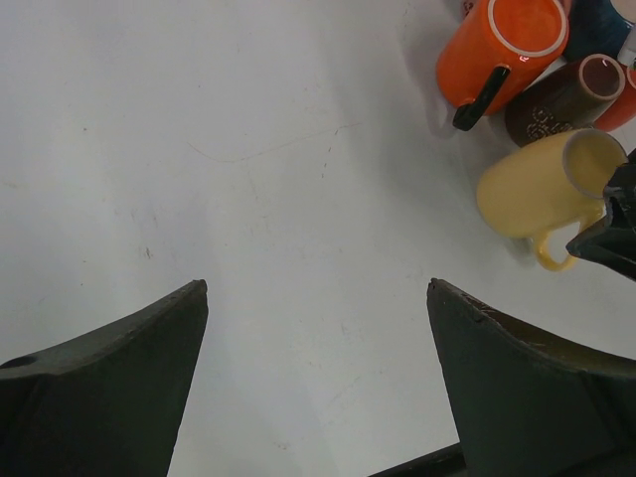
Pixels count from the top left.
Q: Should a hand pushing the orange mug seen at (x=509, y=40) toward the gripper rest on its right side, camera's view?
a. no b. yes
A: b
Q: After applying np.flipud to the image, which would appear lower, the orange mug seen at (x=509, y=40) or the yellow handle seen at (x=540, y=240)?
a. the yellow handle b. the orange mug
A: b
